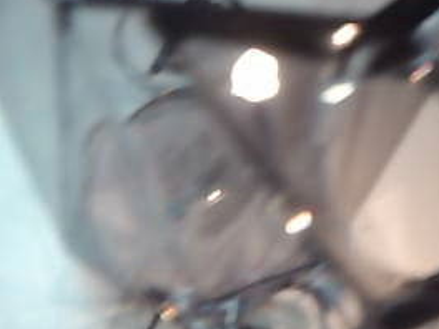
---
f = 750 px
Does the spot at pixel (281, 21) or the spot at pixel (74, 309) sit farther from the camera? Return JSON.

{"result": "spot at pixel (74, 309)"}

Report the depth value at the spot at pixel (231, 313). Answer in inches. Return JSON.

{"result_in": 6.8}

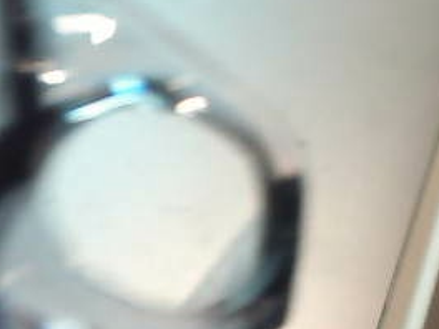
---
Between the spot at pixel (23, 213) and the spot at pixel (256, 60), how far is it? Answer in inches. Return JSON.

{"result_in": 2.7}

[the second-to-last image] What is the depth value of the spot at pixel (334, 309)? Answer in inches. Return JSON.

{"result_in": 6.8}

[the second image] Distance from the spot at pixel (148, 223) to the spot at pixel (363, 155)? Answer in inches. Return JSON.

{"result_in": 2.3}

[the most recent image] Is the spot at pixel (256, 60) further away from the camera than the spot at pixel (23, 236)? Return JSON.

{"result": true}

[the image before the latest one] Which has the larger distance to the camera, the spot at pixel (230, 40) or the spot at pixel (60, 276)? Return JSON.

{"result": "spot at pixel (60, 276)"}

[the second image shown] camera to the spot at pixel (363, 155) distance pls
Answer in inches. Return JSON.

{"result_in": 7.6}

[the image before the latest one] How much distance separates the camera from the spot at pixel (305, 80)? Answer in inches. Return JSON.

{"result_in": 3.1}

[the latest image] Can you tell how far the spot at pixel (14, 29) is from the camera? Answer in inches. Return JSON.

{"result_in": 7.5}

